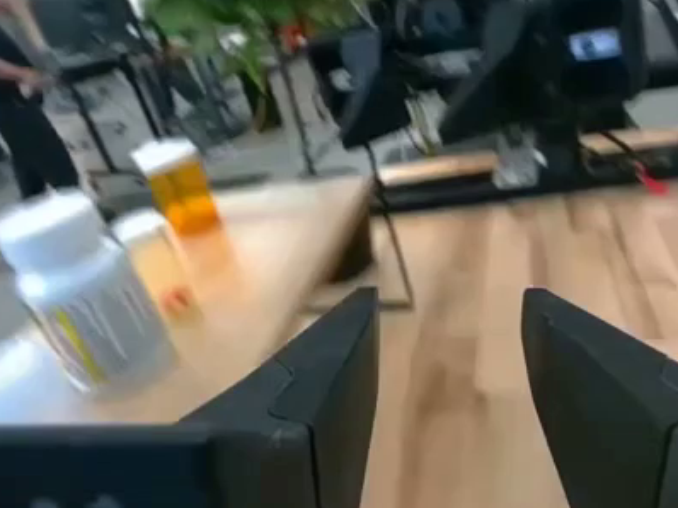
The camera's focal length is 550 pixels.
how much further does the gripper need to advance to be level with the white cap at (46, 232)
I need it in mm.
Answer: 128 millimeters
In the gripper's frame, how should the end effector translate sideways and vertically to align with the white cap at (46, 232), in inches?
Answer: 6.6 inches to the left, then 1.4 inches down
